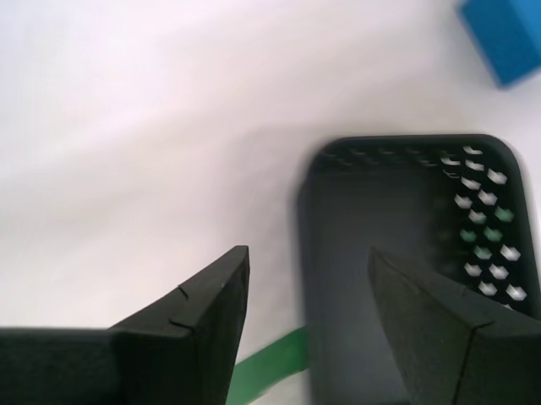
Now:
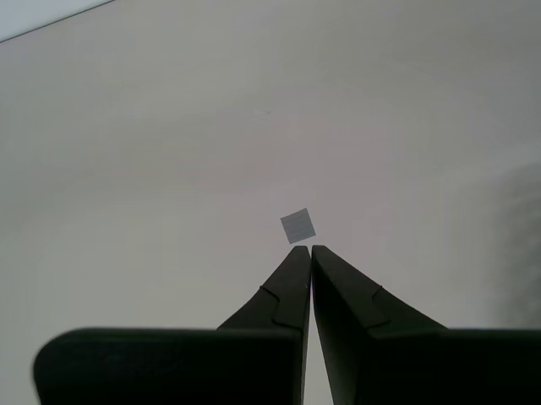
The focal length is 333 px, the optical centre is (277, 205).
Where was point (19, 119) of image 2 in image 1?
out of view
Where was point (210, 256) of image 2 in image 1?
out of view
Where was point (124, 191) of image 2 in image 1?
out of view
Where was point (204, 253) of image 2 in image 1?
out of view
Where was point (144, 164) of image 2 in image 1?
out of view
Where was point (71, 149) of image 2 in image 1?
out of view
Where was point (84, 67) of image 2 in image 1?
out of view
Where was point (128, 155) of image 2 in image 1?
out of view
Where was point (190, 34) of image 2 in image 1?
out of view
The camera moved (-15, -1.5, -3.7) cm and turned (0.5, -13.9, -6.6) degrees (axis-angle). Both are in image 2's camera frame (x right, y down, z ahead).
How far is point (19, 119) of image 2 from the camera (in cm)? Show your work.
Same point in image 1: out of view, so can't triangulate
Depth ≈ 34.4 cm
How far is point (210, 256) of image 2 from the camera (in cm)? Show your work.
Same point in image 1: out of view, so can't triangulate
Depth ≈ 29.9 cm
